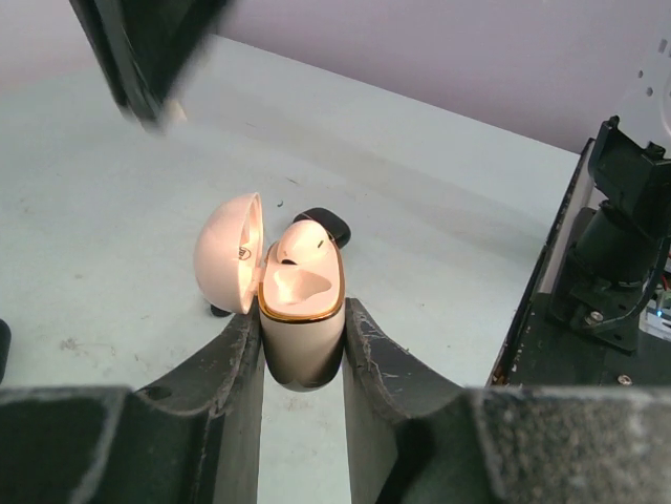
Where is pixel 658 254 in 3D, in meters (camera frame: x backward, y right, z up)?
(-0.387, 0.271, -0.002)

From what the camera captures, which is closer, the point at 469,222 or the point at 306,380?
the point at 306,380

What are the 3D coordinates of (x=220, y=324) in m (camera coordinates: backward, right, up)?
(-0.350, -0.091, -0.057)

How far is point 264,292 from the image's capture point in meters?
0.11

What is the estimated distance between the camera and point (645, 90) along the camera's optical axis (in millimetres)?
324

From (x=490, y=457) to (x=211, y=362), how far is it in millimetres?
65

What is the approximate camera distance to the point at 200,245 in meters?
0.11

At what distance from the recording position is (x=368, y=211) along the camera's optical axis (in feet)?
1.59

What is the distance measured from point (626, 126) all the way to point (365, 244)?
0.756 ft

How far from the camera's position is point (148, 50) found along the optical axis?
0.20 metres

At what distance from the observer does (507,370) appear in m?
0.35

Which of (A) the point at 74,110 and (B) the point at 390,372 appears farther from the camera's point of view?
(A) the point at 74,110

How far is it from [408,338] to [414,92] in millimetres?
538

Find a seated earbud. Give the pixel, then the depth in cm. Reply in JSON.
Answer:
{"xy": [301, 242], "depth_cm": 11.6}

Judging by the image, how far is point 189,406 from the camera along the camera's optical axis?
0.07 m

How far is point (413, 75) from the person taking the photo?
75.8 cm

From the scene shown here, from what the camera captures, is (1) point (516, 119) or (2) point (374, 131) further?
(1) point (516, 119)

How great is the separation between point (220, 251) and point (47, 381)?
0.27 meters
